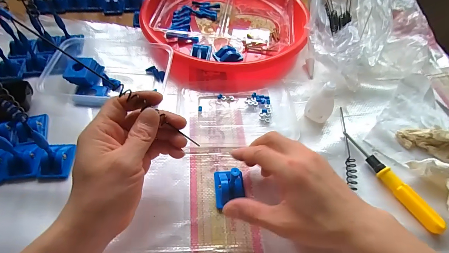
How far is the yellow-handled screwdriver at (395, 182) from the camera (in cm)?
30.5
